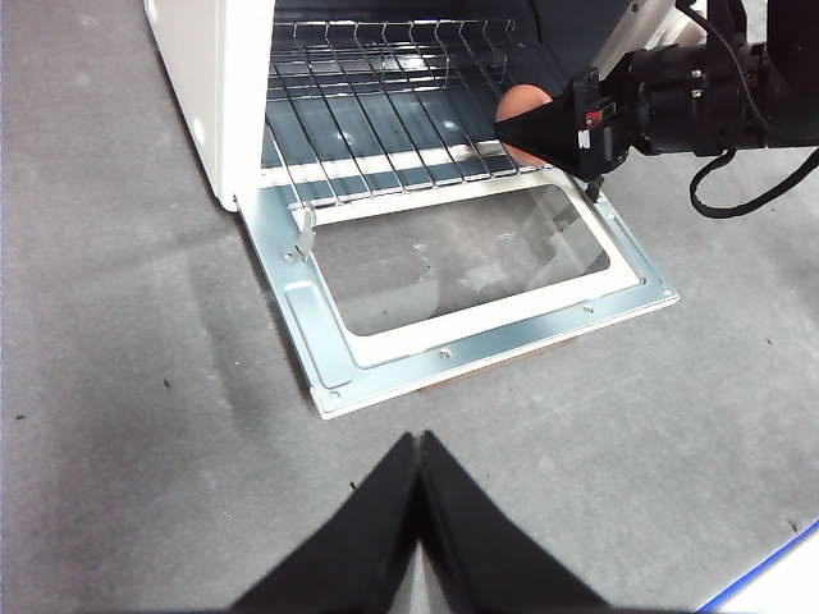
Operator: How much do the fingers need to go left or right to get in line with the egg (m)?
Robot: right: 0.076
Operator: How far must I push the gripper forward so the fingertips line up with the egg (m)? Leave out the unit.
Robot: 0.364
Operator: Vertically, in the gripper's view, how far is the egg from the jaws' center line (m)?
Robot: up: 0.065
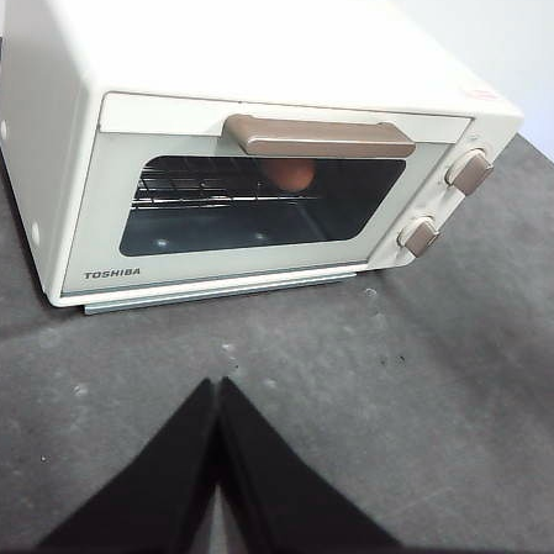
Operator: How much do the fingers need to go left or right to get in line with the egg (m)?
Robot: right: 0.065
Operator: How far must I push the gripper forward so the fingertips line up with the egg (m)? Leave out the unit.
Robot: 0.339
Operator: Vertically, in the gripper's view, how far is the tan door handle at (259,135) from the jaws' center line (m)?
Robot: up: 0.026
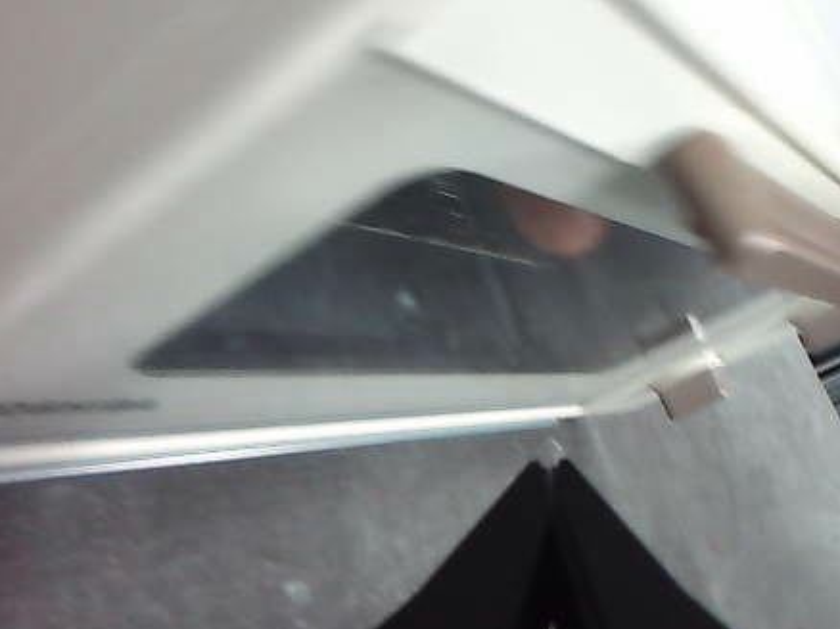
Operator: How much do the fingers need to go left or right to get in line with the tan door handle (m)?
Robot: right: 0.043
Operator: How far must I push the gripper forward so the fingertips line up with the tan door handle (m)? Leave out the unit.
Robot: 0.054
Operator: Vertically, in the gripper's view, how far is the tan door handle from the jaws' center line (m)?
Robot: up: 0.018
